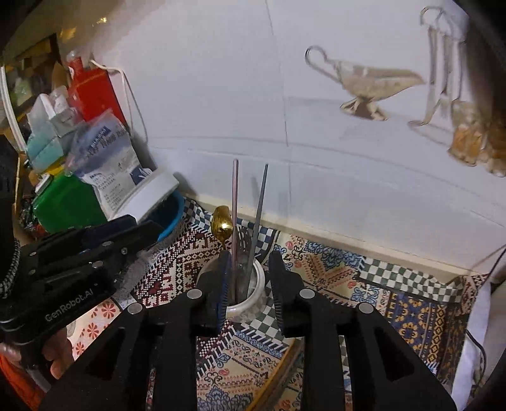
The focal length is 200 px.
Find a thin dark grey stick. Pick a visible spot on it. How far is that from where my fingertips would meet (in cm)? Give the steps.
Where the fingertips would meet: pixel (249, 262), depth ≈ 12.9 cm
Thin dark grey stick: pixel (252, 251), depth ≈ 25.3 cm
Forward = object depth - fingertip depth = 25.3 - 12.9 = 12.4 cm
Right of the fingertips ≈ 0.5 cm
Down from the fingertips ≈ 2.0 cm
Straight-line distance = √(forward² + right² + down²) = √(12.4² + 0.5² + 2.0²) = 12.6 cm
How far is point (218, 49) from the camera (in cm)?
18.9
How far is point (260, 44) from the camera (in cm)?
16.5
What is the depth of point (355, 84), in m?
0.15
